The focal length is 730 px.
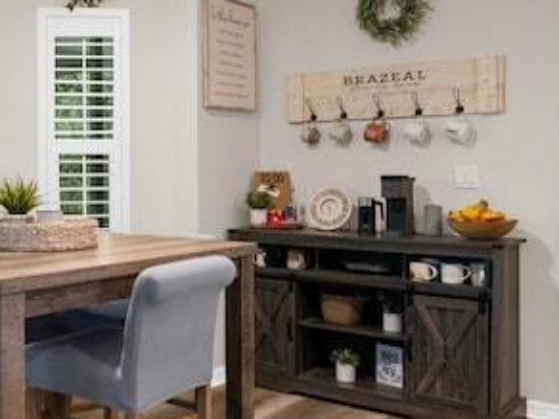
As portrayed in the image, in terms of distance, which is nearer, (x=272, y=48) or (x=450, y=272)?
(x=450, y=272)

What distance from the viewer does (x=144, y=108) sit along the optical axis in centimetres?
409

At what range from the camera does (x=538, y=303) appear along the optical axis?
384cm

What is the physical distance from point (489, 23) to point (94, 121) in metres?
2.15

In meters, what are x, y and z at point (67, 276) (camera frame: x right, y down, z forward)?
(-0.62, 0.20, 2.10)

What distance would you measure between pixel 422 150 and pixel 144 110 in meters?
1.55

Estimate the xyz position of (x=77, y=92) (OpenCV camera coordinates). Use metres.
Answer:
(-1.13, -0.65, 3.97)

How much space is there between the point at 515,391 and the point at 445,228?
0.85 m

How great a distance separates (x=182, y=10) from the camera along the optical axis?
4079 millimetres

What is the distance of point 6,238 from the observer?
2.55 m

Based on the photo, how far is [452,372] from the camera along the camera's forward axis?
12.1 ft

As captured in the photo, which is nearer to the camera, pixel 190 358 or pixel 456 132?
pixel 190 358

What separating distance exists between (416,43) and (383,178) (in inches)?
30.6

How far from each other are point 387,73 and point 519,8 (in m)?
0.74

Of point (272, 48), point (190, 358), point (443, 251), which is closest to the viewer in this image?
point (190, 358)

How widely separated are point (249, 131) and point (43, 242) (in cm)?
219

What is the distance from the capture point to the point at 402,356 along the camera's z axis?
3.88 metres

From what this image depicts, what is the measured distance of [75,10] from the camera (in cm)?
390

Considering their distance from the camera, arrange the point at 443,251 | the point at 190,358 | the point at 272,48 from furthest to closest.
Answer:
the point at 272,48 > the point at 443,251 > the point at 190,358

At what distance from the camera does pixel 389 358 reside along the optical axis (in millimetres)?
3941

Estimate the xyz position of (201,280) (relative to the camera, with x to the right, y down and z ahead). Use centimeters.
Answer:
(-25, 22, 233)

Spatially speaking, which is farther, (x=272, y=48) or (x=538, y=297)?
(x=272, y=48)

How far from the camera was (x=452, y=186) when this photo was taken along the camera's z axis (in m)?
4.04
